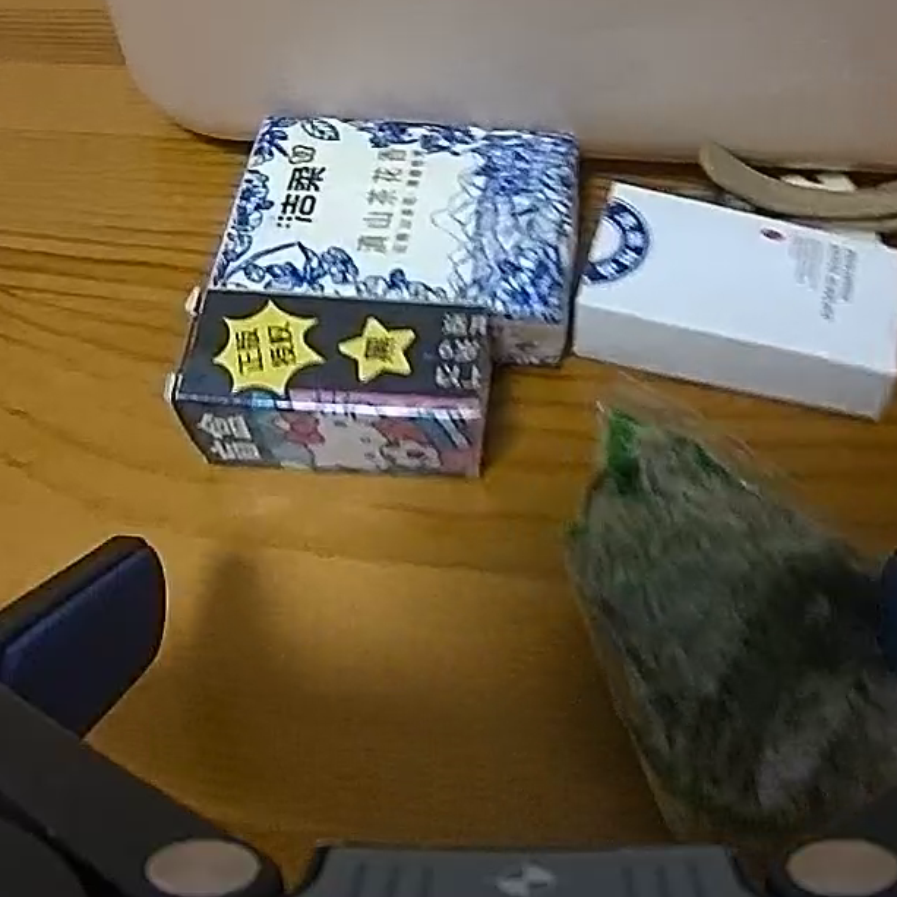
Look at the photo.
Would taping a card over the left half of the image leave the white box @ (714,294) mostly uncovered? -> Yes
Suppose the image is mirrored across its horizontal midline. Is the small cartoon-printed box @ (291,381) then left or right of centre? -> Left
Panning which way, left or right, would be sensible if you want the small cartoon-printed box @ (291,381) centred in the shot? -> Left
Of two statements, 'the white box @ (714,294) is left of the centre' and 'the white box @ (714,294) is right of the centre', which is false, the second or the first? -> The first
